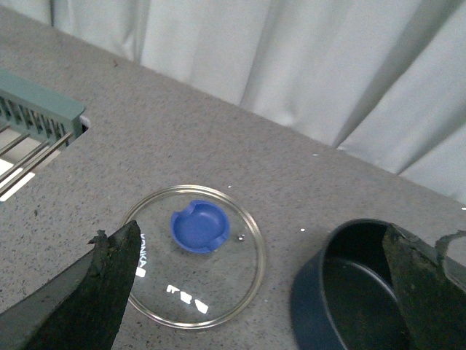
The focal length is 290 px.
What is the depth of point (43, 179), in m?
0.344
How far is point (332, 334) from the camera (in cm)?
23.3
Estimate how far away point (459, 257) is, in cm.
43.6
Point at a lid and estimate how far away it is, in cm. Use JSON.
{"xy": [186, 289], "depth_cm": 30.2}
